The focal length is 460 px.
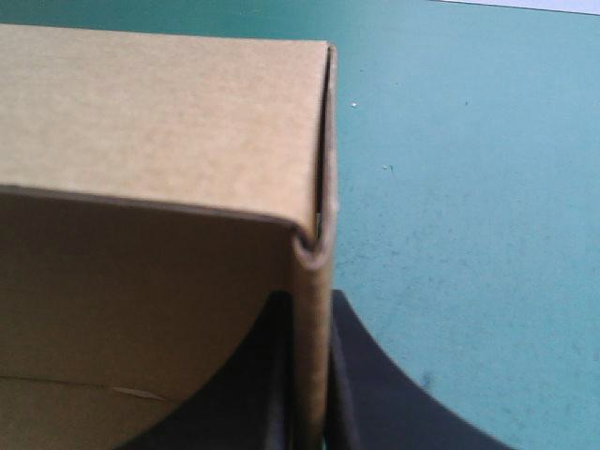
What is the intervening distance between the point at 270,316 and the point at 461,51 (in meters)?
0.36

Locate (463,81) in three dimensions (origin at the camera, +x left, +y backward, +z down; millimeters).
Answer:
(-132, -374, -98)

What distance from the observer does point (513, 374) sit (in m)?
0.24

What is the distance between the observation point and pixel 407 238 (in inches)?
11.36

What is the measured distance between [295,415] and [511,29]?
420 mm

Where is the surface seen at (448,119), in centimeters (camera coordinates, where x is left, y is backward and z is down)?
(-11.2, -34.8, -6.3)

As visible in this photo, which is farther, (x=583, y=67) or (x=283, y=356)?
(x=583, y=67)

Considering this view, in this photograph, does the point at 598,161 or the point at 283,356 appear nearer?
the point at 283,356

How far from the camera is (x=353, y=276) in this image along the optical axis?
0.901 feet

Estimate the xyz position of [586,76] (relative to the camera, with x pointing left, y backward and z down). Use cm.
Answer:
(-23.0, -37.4, -10.2)

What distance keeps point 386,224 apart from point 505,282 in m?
0.08

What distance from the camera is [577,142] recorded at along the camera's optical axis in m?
0.33

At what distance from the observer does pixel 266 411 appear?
0.07 metres

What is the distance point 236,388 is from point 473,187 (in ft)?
0.89

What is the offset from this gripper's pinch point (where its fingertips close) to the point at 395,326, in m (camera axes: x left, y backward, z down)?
(-0.052, -0.134, 0.036)

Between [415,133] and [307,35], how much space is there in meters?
0.15

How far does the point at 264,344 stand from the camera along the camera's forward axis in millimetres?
90

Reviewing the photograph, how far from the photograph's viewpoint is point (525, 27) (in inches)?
16.27

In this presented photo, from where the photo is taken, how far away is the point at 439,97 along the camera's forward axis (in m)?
0.36

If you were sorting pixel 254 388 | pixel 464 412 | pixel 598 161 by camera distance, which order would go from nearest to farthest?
pixel 254 388
pixel 464 412
pixel 598 161

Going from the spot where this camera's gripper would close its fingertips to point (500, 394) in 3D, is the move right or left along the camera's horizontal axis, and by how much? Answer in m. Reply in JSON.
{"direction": "right", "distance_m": 0.100}

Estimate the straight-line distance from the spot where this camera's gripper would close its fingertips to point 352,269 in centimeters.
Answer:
15.8

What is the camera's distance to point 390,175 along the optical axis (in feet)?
1.04

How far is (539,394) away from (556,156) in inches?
6.59

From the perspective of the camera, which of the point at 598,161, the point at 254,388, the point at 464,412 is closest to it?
the point at 254,388

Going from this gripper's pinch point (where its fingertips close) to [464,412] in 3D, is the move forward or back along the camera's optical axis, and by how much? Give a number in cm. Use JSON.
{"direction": "forward", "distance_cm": 10.9}
